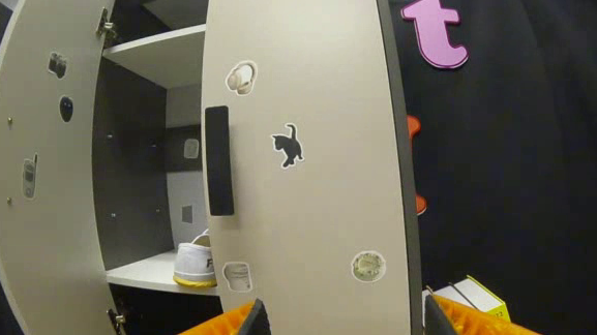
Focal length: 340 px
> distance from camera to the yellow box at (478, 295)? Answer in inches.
About 20in.
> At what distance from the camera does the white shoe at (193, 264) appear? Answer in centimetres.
About 47cm.
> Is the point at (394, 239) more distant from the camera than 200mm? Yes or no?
Yes.
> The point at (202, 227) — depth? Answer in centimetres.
About 78cm.
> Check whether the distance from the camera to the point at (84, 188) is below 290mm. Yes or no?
No.
